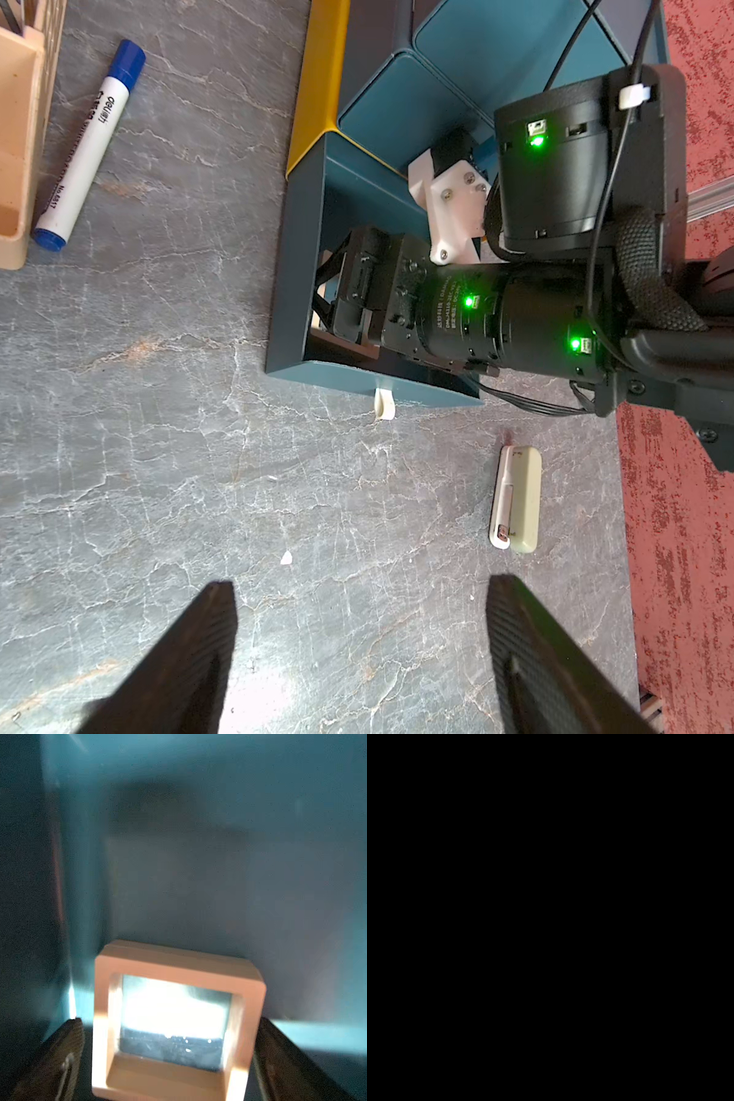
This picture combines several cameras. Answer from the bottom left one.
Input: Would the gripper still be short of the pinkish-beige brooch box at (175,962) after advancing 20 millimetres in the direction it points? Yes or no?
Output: no
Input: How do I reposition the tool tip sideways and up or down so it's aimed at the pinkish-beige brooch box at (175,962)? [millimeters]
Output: right: 5 millimetres, then up: 31 millimetres
